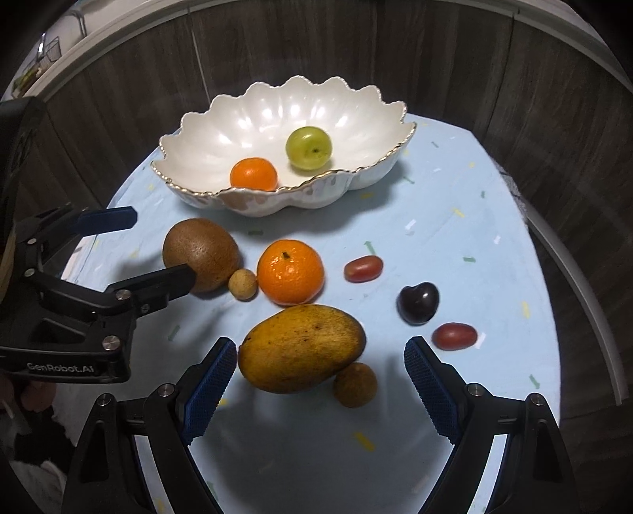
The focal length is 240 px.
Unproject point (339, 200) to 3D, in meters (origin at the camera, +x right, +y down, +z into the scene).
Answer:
(0.020, -0.071, 0.230)

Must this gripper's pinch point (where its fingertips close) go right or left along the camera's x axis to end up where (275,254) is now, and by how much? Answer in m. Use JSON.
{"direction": "left", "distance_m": 0.030}

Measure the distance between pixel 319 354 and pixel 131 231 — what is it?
10.20 inches

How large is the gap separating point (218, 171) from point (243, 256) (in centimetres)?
13.5

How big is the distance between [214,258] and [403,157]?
25.0cm

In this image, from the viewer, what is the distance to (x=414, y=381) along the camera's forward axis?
0.097 metres

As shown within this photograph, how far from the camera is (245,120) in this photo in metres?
0.295

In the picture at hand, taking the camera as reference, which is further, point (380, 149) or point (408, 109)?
point (408, 109)

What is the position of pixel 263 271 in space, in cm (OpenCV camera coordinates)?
(-3.7, -0.1, 15.8)

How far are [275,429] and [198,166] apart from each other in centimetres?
28.1

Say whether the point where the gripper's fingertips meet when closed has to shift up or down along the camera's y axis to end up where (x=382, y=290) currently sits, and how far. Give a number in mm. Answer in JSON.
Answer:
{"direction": "up", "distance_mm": 23}

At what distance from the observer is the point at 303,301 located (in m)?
0.162

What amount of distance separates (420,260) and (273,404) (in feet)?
0.506

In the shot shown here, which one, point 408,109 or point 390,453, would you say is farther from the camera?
point 408,109

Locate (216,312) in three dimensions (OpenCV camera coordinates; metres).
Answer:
(-0.079, 0.030, 0.173)

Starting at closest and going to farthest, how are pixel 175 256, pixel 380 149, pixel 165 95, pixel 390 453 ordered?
1. pixel 390 453
2. pixel 175 256
3. pixel 380 149
4. pixel 165 95

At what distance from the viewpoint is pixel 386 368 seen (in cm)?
14.6

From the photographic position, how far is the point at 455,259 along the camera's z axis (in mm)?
186

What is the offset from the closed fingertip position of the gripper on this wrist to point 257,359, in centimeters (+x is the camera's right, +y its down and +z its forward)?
(-3.4, 0.9, -0.8)

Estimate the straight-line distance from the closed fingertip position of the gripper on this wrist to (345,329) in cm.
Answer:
1.6

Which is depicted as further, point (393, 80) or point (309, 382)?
point (393, 80)

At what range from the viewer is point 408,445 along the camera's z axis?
4.58 inches

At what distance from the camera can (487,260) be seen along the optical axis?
183 millimetres

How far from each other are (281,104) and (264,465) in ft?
1.362

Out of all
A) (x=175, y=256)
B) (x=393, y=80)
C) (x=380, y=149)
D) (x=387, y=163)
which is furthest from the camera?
(x=393, y=80)

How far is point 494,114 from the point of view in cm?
27.1

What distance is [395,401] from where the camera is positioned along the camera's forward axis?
0.438 ft
